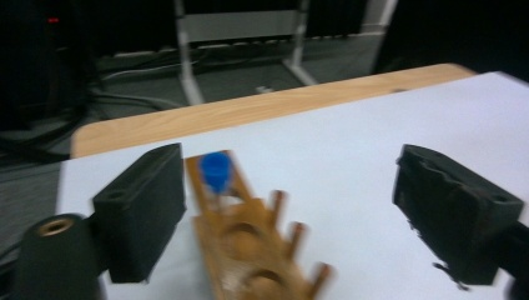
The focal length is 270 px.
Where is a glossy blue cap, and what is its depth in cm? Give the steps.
Position in the image: (216, 170)
Opposite edges: (216, 153), (216, 194)
Apparent size = 194 − 153 = 41 px
Actual size ≈ 2.2 cm
Depth = focal length × actual size / apparent size = 270 × 2.2 / 41 = 14.5 cm
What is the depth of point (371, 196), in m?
0.29
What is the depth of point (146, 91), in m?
1.57
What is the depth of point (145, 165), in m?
0.08
